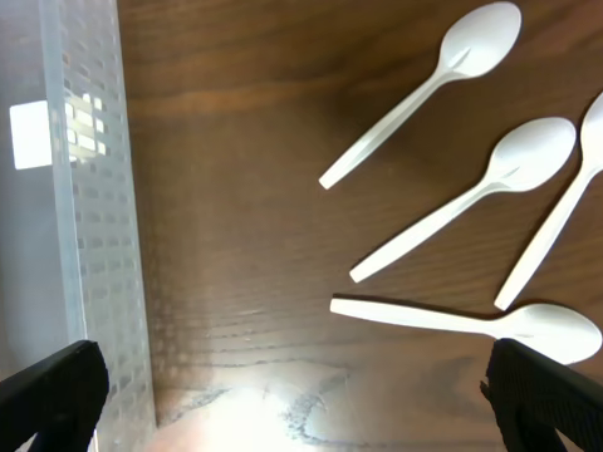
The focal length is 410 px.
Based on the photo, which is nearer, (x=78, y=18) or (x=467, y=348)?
(x=78, y=18)

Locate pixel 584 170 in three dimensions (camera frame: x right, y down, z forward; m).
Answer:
(0.175, -0.035, 0.256)

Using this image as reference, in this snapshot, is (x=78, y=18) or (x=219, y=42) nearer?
(x=78, y=18)

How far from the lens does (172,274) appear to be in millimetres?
272

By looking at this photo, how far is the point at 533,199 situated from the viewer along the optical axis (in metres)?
0.26

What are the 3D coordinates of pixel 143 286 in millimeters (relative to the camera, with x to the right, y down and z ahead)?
(-107, 41, 273)

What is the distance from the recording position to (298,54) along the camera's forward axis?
0.880 feet

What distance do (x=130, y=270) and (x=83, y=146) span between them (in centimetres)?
8.3

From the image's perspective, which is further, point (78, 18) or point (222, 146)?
point (222, 146)

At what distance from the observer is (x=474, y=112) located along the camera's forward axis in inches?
10.30

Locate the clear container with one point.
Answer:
[16, 188]

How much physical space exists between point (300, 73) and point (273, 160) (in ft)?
0.20

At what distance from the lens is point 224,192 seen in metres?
0.27

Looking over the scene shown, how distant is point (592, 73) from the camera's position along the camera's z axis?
25.8cm

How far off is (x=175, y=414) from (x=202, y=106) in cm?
20.9

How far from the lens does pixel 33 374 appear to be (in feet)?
0.24

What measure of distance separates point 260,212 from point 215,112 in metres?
0.07

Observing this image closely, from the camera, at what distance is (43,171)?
27.5cm
